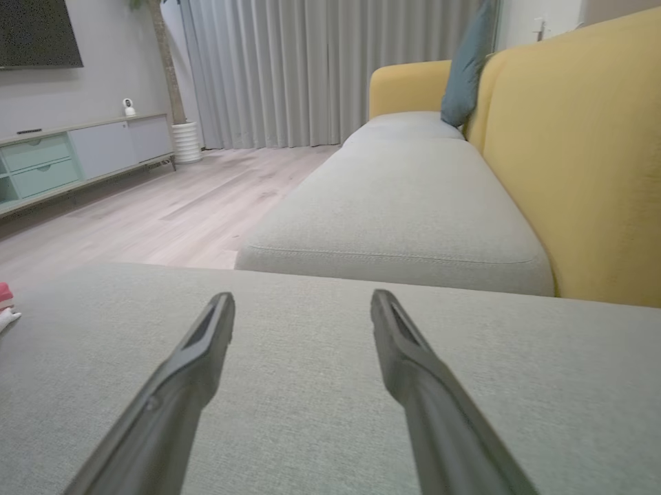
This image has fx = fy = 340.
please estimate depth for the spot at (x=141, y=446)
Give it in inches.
Along the camera's viewing axis, the spot at (x=141, y=446) is 2.1 inches out.
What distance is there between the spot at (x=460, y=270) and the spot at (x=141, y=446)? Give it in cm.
Measured in 3D, the distance from the spot at (x=460, y=270) to the spot at (x=141, y=446) is 55.8 centimetres.
